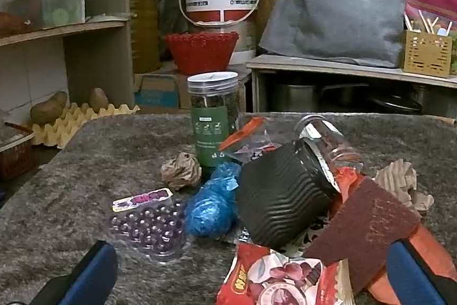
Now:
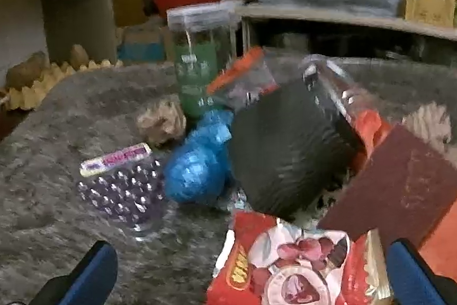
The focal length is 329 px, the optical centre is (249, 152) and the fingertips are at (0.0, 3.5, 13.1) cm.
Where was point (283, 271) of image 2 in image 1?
[273, 286]
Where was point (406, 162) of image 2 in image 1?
[372, 207]
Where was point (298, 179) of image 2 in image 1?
[288, 220]
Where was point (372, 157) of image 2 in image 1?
[345, 204]
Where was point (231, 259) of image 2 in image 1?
[234, 273]
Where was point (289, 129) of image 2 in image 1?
[282, 181]
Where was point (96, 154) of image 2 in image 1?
[124, 194]
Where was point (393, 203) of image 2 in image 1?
[359, 239]
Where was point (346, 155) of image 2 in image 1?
[325, 202]
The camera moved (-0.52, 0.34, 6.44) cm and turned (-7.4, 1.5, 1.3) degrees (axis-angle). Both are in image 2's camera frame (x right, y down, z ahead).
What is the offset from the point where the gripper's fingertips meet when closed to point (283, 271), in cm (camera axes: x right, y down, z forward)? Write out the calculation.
Match in image 1: (273, 286)
Lens distortion: too large to triangulate
Depth by eye ≈ 15.8 cm
Right of the camera ≈ 1.7 cm
Down from the camera ≈ 6.0 cm
From the fingertips = (right, down, depth) - fingertips = (1.7, 6.0, 15.8) - (0.0, 3.5, 13.1) = (1.7, 2.5, 2.7) cm
Between the fingers? no
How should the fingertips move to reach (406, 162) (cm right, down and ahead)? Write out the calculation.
Match in image 1: (372, 207)
Lens distortion: too large to triangulate
Depth by eye ≈ 17.8 cm
Right of the camera ≈ 9.3 cm
Down from the camera ≈ 0.6 cm
From the fingertips = (right, down, depth) - fingertips = (9.3, 0.6, 17.8) - (0.0, 3.5, 13.1) = (9.3, -2.9, 4.7) cm
Between the fingers? no
